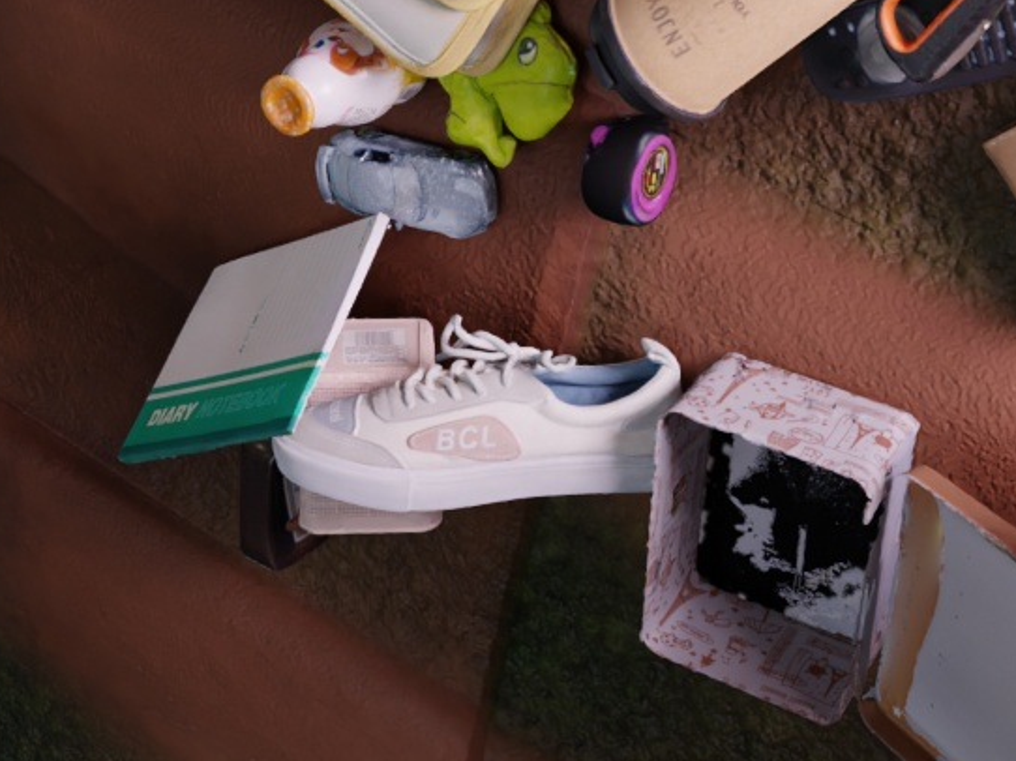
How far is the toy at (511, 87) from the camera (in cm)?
98.1
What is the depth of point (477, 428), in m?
0.952
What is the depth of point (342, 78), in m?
0.960
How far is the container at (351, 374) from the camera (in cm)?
108.9
